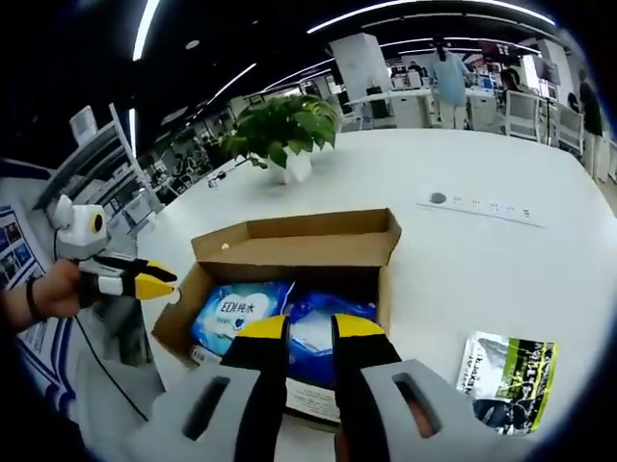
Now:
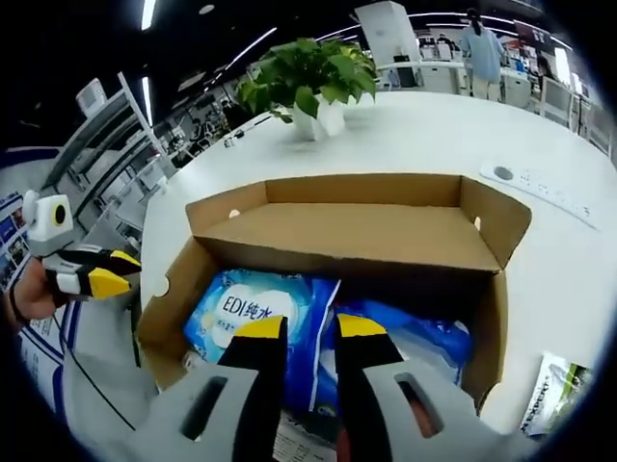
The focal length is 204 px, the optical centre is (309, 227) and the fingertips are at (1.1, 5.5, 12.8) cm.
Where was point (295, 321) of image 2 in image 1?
[269, 311]
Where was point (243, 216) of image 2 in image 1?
[232, 247]
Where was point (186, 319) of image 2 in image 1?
[192, 322]
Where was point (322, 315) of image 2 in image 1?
[282, 304]
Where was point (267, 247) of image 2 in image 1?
[250, 264]
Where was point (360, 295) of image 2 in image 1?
[307, 289]
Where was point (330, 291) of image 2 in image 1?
[288, 288]
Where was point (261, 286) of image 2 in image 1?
[247, 292]
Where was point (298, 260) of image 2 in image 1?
[270, 271]
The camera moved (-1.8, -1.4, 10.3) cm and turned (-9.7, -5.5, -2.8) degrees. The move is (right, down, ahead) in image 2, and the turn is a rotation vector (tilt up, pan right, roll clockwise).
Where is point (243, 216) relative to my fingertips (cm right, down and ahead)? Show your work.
In image 1: (232, 247)
Lens distortion: too large to triangulate
Depth by eye ~ 26.8 cm
Right of the camera ~ -9.0 cm
Down from the camera ~ -1.6 cm
From the fingertips = (right, down, depth) - fingertips = (-9.0, -1.6, 26.8) - (1.1, 5.5, 12.8) = (-10.1, -7.1, 14.0) cm
Between the fingers? no
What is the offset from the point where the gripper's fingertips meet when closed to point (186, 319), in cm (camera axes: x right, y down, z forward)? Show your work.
In image 1: (192, 322)
Lens distortion: too large to triangulate
Depth by eye ~ 19.4 cm
Right of the camera ~ -14.8 cm
Down from the camera ~ 11.0 cm
From the fingertips = (right, down, depth) - fingertips = (-14.8, 11.0, 19.4) - (1.1, 5.5, 12.8) = (-15.9, 5.5, 6.6) cm
Between the fingers? no
